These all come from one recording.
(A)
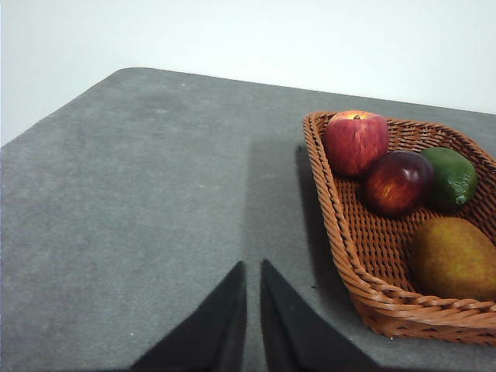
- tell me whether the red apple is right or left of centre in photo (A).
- right
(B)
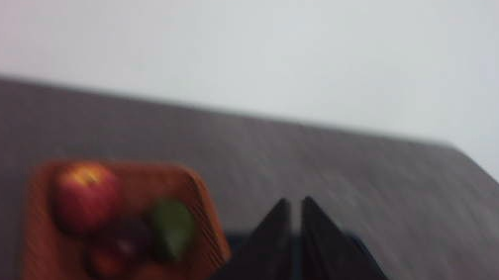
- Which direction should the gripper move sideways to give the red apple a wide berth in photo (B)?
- right
